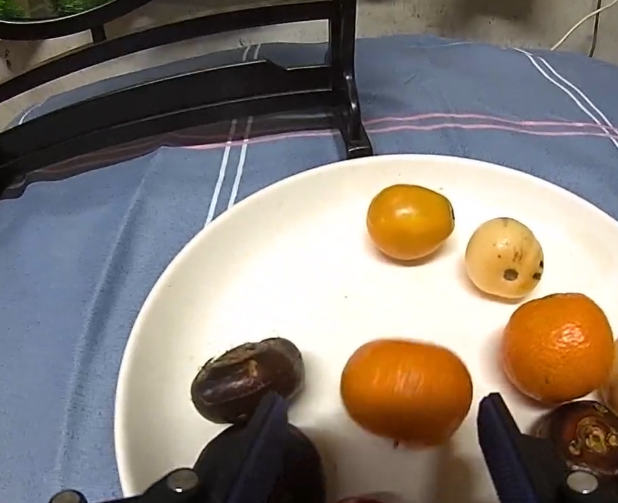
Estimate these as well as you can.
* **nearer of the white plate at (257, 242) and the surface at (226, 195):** The white plate at (257, 242)
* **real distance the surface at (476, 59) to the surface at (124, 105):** 33.6 cm
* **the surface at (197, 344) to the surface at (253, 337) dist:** 2.6 cm
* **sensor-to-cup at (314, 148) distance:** Cup not visible
